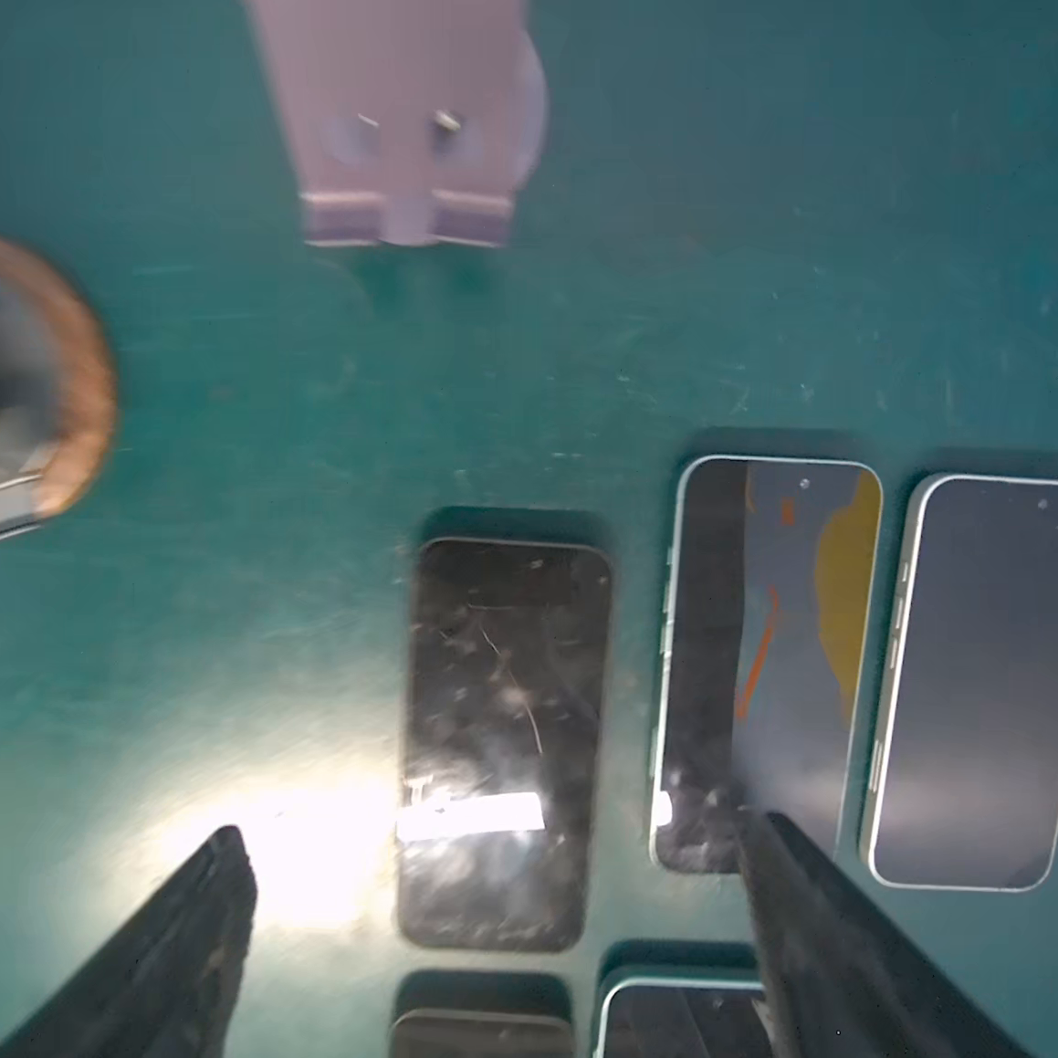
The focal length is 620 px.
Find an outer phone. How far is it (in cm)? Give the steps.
Pixel: (1009, 545)
Opposite edges: (955, 889), (1018, 479)
Span in pixels = √((1018 − 955)² + (889 − 479)²) = 415 px
Physical span ≈ 15.0 cm
Distance = focal length × physical span / span in pixels = 620 × 15.0 / 415 = 22.4 cm
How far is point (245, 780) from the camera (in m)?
0.226
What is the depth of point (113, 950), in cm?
6.8
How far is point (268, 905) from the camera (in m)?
0.232
